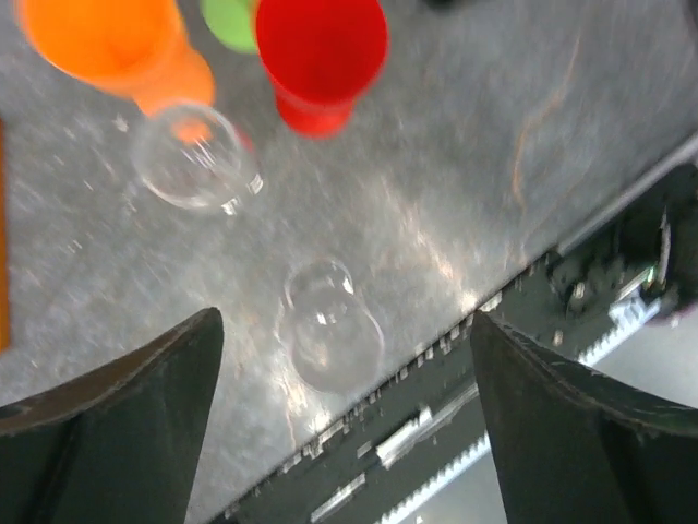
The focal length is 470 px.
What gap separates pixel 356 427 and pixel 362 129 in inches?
11.79

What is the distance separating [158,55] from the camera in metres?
0.28

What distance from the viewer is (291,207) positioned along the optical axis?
0.46 metres

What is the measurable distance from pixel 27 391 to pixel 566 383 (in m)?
0.51

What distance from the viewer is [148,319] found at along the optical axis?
45.3 centimetres

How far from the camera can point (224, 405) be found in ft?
1.54

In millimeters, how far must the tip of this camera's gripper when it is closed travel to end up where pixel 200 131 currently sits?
183

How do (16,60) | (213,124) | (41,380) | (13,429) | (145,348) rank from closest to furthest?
(13,429), (145,348), (213,124), (16,60), (41,380)

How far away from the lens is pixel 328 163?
0.46 meters

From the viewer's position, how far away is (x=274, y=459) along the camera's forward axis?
479mm

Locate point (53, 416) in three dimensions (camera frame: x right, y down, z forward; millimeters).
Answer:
(-45, 24, 72)

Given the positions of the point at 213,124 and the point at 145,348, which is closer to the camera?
the point at 145,348

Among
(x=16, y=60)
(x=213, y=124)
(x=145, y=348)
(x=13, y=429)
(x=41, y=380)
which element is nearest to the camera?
(x=13, y=429)

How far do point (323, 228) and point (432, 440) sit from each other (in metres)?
0.25

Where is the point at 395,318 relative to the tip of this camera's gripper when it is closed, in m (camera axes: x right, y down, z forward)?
(0.047, 0.038, 0.328)

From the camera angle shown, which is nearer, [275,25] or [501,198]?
[275,25]

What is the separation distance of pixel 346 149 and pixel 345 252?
0.329 ft

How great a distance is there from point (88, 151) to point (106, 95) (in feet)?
0.17

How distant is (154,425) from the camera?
0.10 meters

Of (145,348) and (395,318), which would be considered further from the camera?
(395,318)

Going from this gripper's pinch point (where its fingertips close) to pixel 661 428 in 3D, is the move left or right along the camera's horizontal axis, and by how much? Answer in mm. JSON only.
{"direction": "right", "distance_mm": 41}

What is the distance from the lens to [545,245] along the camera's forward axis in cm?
48.7

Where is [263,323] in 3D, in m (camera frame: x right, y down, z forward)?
(-0.084, 0.060, 0.464)

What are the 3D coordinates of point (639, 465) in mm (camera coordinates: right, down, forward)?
(40, 28, 63)

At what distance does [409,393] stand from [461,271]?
0.450 feet

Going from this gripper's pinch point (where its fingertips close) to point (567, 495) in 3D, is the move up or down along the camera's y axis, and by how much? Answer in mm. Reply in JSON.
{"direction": "down", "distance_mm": 23}

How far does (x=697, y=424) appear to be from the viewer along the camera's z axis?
0.212 ft
